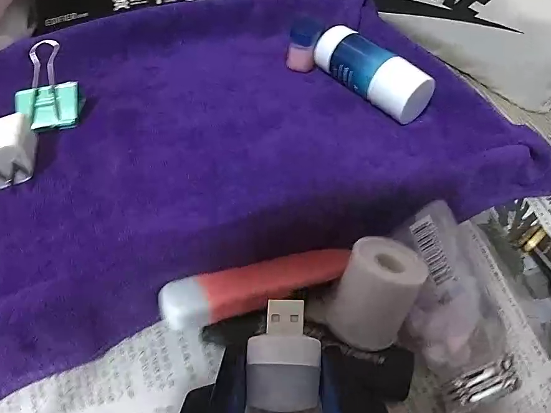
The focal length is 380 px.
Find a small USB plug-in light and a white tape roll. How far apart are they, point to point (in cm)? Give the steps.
Small USB plug-in light: at (283, 364), depth ≈ 10.8 cm
White tape roll: at (373, 298), depth ≈ 12.5 cm
Difference in the image plane ≈ 3.4 cm
Depth difference = 12.5 − 10.8 = 1.7 cm
Total distance = √(difference in the image plane² + depth difference²) = √(3.4² + 1.7²) = 3.8 cm
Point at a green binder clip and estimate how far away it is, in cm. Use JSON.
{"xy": [48, 102], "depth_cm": 17.5}
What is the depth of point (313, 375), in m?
0.112
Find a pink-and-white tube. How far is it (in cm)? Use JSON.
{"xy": [251, 292], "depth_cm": 12.6}
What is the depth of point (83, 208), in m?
0.156
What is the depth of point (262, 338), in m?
0.114
